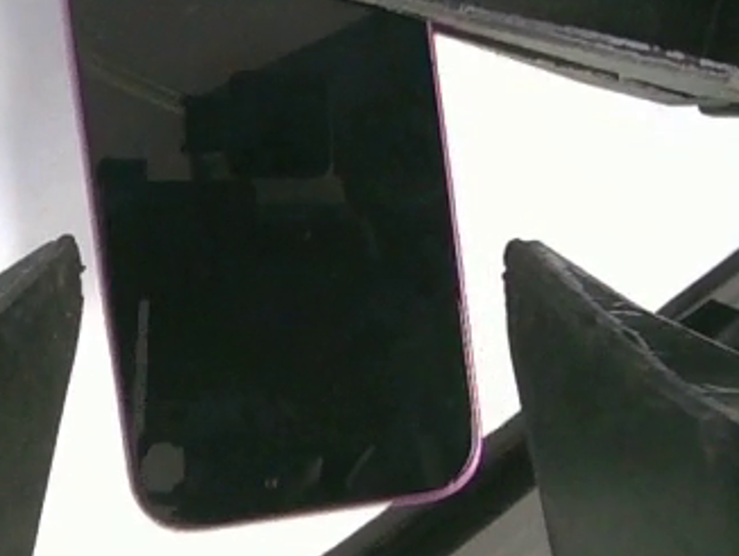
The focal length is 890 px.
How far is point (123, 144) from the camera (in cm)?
17.2
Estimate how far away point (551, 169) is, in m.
0.310
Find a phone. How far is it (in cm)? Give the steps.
Pixel: (264, 130)
Endpoints: (88, 165), (440, 128)
Span in pixels = sqrt((440 - 88)^2 + (165 - 128)^2) = 354 px
Physical span ≈ 6.9 cm
Distance from the camera = focal length * physical span / span in pixels = 890 * 6.9 / 354 = 17.3 cm
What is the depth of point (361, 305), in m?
0.175
